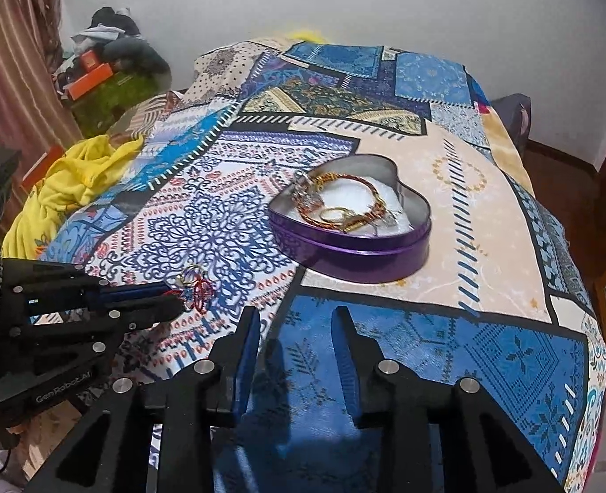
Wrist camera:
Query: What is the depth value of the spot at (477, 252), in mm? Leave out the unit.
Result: 154
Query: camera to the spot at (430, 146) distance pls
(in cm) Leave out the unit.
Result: 25.4
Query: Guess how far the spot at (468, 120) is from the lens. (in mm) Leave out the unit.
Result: 471
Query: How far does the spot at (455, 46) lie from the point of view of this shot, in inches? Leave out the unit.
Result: 36.8
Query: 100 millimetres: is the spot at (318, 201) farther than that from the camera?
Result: Yep
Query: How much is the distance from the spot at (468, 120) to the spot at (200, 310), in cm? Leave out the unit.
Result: 61.4
